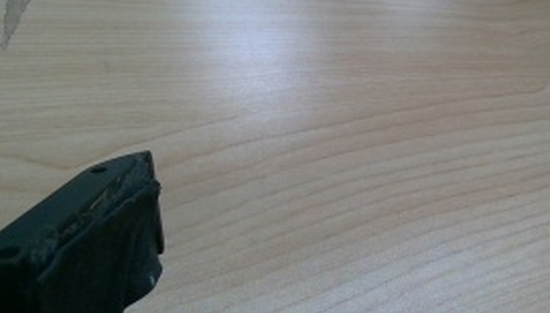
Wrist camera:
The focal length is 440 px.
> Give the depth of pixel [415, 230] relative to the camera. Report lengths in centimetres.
approx. 14.2 centimetres
